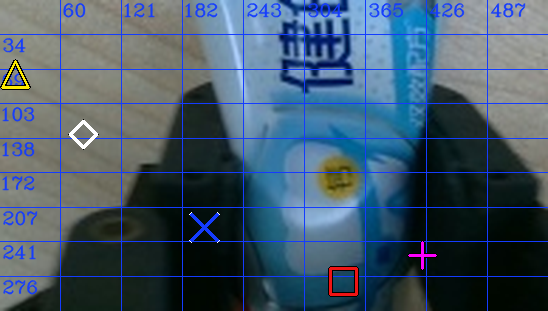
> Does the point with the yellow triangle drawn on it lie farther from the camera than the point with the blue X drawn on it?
yes
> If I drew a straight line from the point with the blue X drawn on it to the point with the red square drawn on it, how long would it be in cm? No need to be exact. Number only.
2
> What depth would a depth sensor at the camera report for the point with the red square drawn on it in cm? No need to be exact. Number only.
8
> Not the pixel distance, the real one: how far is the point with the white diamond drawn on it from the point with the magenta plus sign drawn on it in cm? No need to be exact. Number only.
7
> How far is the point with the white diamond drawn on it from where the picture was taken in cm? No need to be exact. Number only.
11
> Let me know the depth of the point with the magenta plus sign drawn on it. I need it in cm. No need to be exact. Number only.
8
